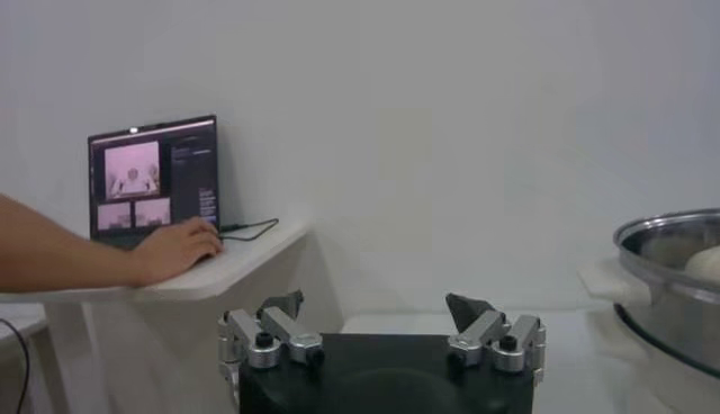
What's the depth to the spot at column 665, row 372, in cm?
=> ~32 cm.
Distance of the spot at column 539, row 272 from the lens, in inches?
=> ~27 in.
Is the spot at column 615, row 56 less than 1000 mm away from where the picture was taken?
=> Yes.
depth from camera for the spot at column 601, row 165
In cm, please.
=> ~64 cm.
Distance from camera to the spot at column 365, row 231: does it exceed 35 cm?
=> Yes.
